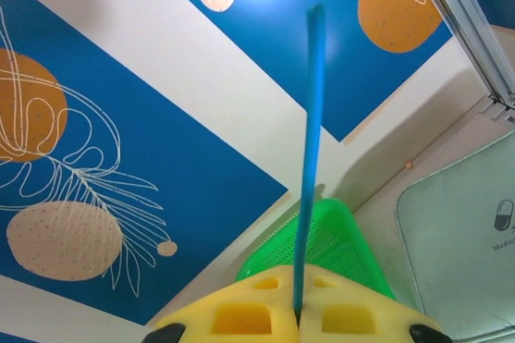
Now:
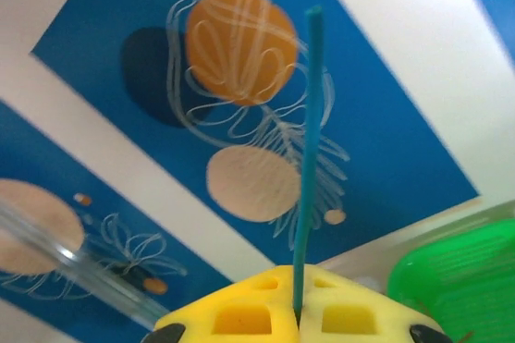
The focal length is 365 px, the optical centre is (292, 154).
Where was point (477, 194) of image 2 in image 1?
[286, 189]
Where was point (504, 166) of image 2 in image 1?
[296, 159]
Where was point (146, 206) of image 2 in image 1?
out of view
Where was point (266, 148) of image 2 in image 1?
[68, 199]
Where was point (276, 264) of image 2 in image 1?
[127, 317]
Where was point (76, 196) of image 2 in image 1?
out of view
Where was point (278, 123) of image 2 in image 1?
[72, 170]
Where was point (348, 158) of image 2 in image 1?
[156, 188]
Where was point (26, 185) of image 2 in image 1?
out of view
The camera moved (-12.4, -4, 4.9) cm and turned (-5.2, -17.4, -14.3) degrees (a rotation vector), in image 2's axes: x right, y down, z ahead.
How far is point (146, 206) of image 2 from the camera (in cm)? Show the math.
Same point in image 1: out of view, so can't triangulate
Estimated depth ≈ 71.2 cm
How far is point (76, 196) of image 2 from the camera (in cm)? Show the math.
Same point in image 1: out of view, so can't triangulate
Estimated depth ≈ 72.5 cm
